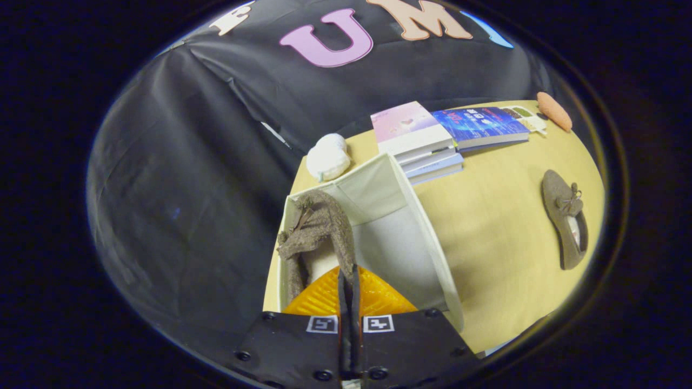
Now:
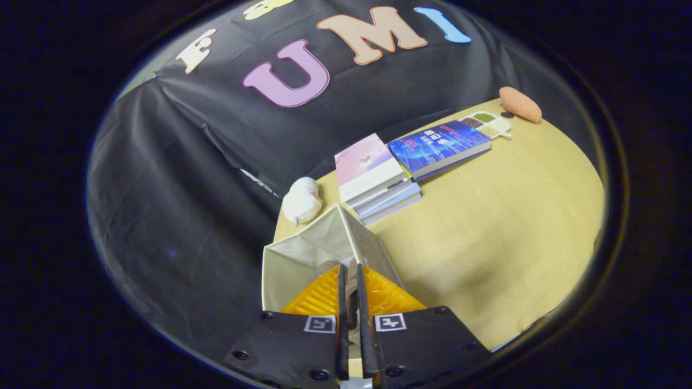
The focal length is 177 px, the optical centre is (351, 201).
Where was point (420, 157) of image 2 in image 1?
[466, 130]
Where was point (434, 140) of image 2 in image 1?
[478, 119]
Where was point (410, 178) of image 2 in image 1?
[455, 147]
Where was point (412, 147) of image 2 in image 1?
[456, 120]
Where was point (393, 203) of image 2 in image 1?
[434, 170]
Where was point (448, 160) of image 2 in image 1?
[492, 139]
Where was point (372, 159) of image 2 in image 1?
[415, 122]
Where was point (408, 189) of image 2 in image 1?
[451, 158]
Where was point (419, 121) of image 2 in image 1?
[457, 101]
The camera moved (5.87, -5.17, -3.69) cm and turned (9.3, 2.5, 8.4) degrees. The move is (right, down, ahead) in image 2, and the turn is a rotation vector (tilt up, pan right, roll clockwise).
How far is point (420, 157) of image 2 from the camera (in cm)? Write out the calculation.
Same point in image 1: (466, 130)
Lens distortion: too large to triangulate
Depth by eye ≈ 41.0 cm
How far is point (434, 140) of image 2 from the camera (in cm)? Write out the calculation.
Same point in image 1: (478, 119)
Lens distortion: too large to triangulate
Depth by eye ≈ 43.4 cm
